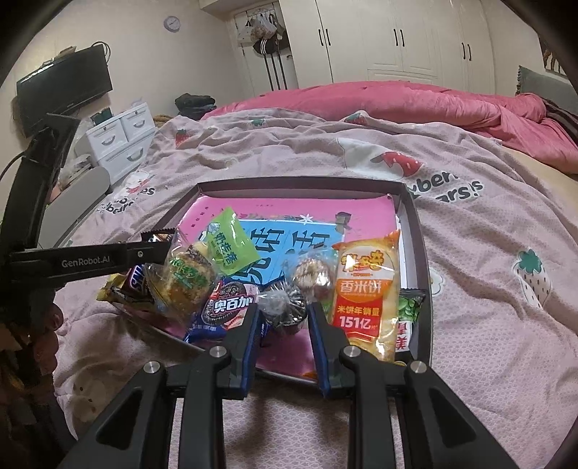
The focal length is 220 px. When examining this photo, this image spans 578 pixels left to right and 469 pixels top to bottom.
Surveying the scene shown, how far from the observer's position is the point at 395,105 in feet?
1.560

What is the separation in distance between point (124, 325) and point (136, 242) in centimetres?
11.8

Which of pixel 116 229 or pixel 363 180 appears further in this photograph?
pixel 116 229

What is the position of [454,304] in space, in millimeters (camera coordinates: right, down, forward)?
(138, 43, 140)

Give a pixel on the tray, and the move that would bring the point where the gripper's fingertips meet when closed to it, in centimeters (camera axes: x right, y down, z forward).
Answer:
(415, 231), offset (11.8, -5.6, 5.2)

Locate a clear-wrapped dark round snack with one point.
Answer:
[284, 307]

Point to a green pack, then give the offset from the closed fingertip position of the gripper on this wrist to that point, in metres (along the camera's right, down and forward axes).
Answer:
(410, 310), offset (0.076, 0.000, -0.009)

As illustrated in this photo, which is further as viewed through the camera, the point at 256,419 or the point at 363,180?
the point at 363,180

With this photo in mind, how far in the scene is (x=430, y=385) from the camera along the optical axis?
0.169 feet

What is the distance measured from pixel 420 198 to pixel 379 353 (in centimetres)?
21.6

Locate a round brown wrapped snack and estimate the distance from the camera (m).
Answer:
[312, 276], 0.134 m

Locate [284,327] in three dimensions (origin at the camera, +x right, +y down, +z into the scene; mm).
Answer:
(-1, 38, 108)

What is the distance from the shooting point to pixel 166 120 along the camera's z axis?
1.339 meters

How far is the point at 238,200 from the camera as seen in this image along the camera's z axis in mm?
307

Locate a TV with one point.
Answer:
(65, 86)

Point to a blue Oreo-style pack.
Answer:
[222,310]

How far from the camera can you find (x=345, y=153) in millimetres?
328

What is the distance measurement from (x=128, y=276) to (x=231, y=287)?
97 mm

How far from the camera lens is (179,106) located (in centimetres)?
164.7

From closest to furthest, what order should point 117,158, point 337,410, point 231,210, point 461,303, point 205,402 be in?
point 205,402, point 337,410, point 461,303, point 231,210, point 117,158

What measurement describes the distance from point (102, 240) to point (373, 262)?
453 millimetres

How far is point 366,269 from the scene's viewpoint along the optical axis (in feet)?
0.405

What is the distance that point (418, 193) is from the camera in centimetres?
24.3
